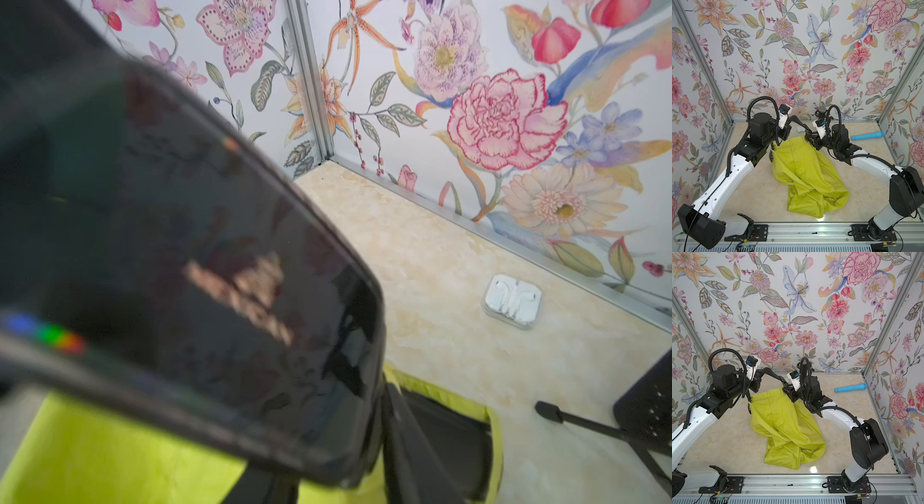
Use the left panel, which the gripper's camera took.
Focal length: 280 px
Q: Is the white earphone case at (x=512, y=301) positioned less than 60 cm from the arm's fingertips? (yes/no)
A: Yes
